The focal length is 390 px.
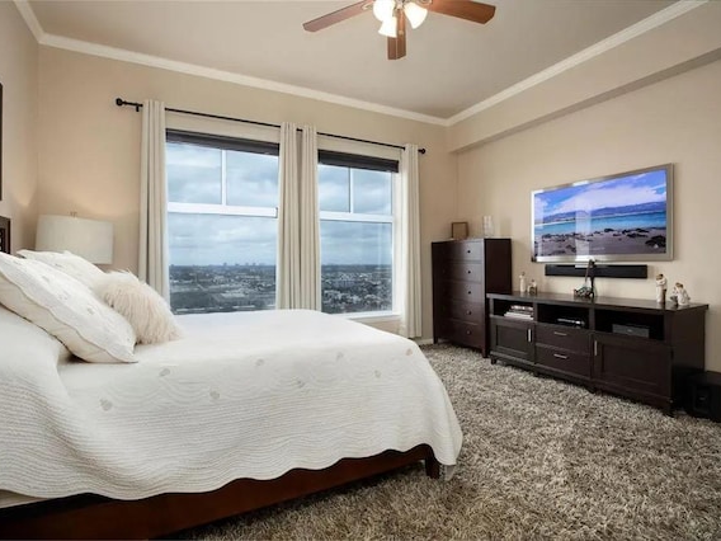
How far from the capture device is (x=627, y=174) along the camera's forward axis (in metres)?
3.31

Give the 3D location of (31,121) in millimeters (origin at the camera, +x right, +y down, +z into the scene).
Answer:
(-2496, -1129, 2867)

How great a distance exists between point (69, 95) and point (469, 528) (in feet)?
13.2

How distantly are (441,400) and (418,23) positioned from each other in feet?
6.55

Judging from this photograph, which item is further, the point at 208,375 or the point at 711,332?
the point at 711,332

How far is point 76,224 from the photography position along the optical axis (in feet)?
8.58

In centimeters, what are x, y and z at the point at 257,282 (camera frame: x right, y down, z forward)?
(-106, 12, 394)

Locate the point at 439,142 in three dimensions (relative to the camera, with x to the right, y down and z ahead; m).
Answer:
(1.00, -1.62, 4.94)

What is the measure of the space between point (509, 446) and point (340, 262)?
273cm

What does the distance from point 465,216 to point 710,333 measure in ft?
8.86

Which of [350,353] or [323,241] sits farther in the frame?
[323,241]

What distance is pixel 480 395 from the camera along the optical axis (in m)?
2.94

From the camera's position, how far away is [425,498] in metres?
1.64

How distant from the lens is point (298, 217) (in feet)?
13.0

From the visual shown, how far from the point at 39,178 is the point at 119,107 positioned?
867mm

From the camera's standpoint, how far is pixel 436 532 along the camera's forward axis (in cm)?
144

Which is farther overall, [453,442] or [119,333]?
[453,442]

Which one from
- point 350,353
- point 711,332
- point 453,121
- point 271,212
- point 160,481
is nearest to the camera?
point 160,481

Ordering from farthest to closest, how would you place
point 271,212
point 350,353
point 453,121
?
point 453,121, point 271,212, point 350,353

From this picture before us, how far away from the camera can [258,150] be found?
3834 millimetres

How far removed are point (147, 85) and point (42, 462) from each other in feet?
10.9

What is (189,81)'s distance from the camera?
11.6 ft

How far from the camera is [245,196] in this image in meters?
3.86
